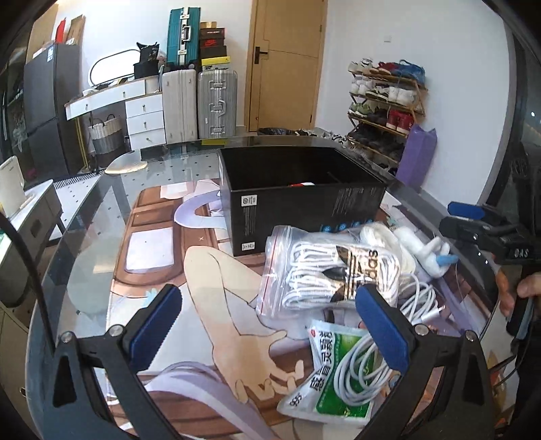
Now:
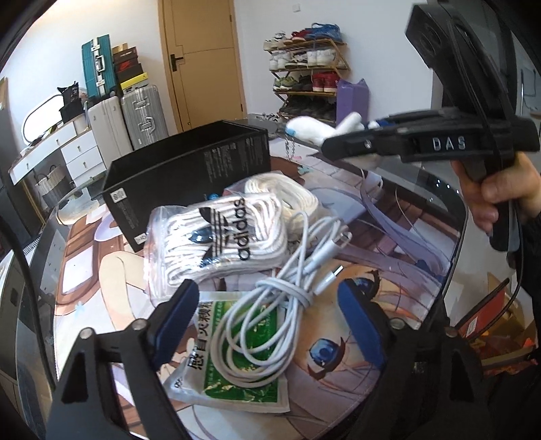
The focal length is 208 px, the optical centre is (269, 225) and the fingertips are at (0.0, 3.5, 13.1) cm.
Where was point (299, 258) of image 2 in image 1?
[409, 313]
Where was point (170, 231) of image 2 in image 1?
[299, 257]
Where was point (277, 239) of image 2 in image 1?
[394, 294]
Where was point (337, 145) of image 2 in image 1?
[451, 226]
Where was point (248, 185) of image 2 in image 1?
[366, 232]
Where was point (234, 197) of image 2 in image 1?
[364, 245]
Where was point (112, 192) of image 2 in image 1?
[243, 195]
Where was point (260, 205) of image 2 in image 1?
[387, 261]
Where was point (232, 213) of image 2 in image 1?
[365, 261]
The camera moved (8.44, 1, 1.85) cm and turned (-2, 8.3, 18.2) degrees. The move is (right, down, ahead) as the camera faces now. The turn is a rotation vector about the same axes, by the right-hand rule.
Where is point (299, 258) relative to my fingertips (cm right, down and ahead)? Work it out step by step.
In image 1: (409, 313)
Lens distortion: too large to triangulate
Depth ≈ 11.7 cm
Right of the camera = (x − centre x) × depth / focal length = (299 − 269) × 11.7 / 208 = 1.7 cm
Down from the camera = (y − centre y) × depth / focal length = (258 − 225) × 11.7 / 208 = 1.9 cm
Offset = (right, down, depth) − fingertips = (1.7, 1.9, 11.7) − (0.0, 3.5, 13.1) = (1.7, -1.6, -1.4) cm
Is that point where the fingertips would close? no
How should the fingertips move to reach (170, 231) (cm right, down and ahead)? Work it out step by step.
In image 1: (299, 257)
Lens distortion: too large to triangulate
Depth ≈ 14.6 cm
Right of the camera ≈ -7.5 cm
Down from the camera ≈ 0.5 cm
Offset = (right, down, depth) − fingertips = (-7.5, 0.5, 14.6) − (0.0, 3.5, 13.1) = (-7.5, -3.0, 1.5) cm
Is that point where the fingertips would close? no
